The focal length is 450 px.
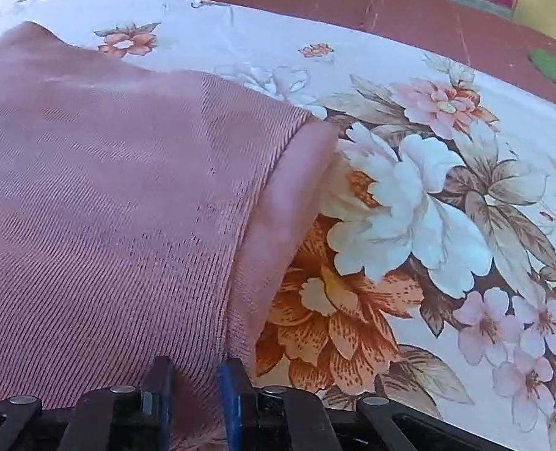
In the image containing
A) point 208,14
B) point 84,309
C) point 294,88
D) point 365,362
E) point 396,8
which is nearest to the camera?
point 84,309

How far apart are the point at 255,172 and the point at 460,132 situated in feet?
0.624

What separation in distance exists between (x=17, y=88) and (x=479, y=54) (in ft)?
4.221

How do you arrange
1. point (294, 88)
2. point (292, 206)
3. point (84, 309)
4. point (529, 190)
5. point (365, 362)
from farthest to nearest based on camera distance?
point (294, 88) → point (529, 190) → point (292, 206) → point (365, 362) → point (84, 309)

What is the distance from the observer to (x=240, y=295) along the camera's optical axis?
16.5 centimetres

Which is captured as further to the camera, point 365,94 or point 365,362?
point 365,94

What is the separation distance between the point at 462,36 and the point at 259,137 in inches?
52.53

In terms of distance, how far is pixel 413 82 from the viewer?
1.199ft

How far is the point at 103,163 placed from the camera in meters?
0.205

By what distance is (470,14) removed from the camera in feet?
5.010

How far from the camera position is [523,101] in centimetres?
38.4

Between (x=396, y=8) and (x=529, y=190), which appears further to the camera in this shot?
(x=396, y=8)

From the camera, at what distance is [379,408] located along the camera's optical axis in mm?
87

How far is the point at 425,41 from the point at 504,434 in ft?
4.019

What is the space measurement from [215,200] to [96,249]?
0.055 m

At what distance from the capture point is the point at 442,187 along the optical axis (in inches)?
10.67

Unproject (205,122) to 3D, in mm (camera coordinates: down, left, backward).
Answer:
(-55, 37, -237)

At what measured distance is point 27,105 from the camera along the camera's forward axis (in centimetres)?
22.6

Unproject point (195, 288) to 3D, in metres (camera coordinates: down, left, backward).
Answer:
(0.023, 0.029, -0.160)

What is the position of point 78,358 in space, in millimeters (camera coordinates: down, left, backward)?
(45, 66, -138)

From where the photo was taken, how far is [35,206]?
0.180 meters

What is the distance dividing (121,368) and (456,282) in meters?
0.165
